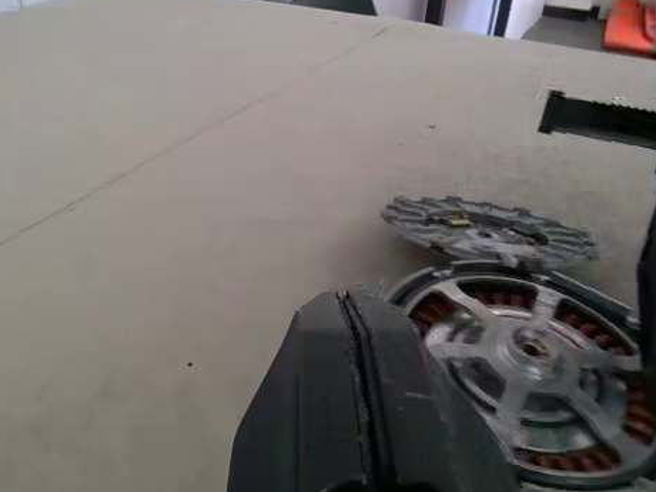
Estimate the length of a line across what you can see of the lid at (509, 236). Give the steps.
Physical size ≈ 9.3 cm
Edges: (382, 216), (597, 251)
Size in pixels = √((597 − 382)² + (251 − 216)²) = 218 px
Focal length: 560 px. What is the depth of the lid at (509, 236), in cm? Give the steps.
Distance = focal length × physical size ÷ size in pixels = 560 × 9.3 ÷ 218 = 23.9 cm
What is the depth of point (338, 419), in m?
0.064
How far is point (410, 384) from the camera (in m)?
0.068
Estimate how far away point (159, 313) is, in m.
0.216
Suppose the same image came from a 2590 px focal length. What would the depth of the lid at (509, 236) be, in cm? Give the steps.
Distance = focal length × physical size ÷ size in pixels = 2590 × 9.3 ÷ 218 = 110.5 cm
